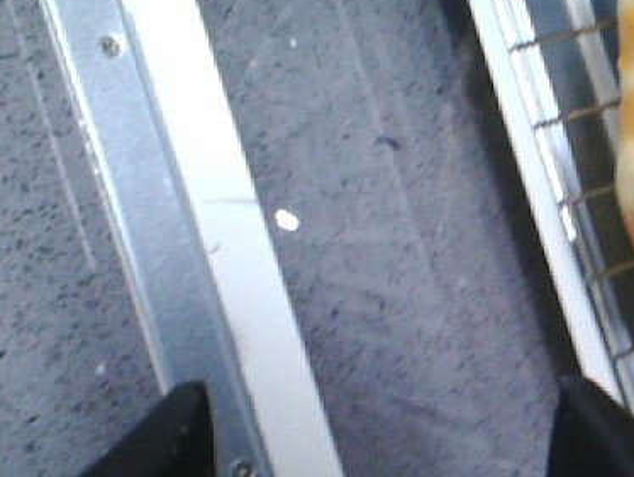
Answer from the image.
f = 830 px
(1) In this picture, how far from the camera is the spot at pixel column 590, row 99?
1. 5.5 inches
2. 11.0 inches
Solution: 2.
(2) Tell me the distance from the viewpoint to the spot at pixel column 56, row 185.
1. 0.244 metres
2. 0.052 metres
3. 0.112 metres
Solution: 1.
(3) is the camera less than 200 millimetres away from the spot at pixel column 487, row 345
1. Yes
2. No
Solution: 2.
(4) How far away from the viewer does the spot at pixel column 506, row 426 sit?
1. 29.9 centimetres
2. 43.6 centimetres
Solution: 1.
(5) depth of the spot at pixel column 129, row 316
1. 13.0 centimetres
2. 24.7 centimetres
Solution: 2.
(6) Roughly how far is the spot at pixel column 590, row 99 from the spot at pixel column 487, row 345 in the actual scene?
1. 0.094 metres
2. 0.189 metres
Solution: 1.
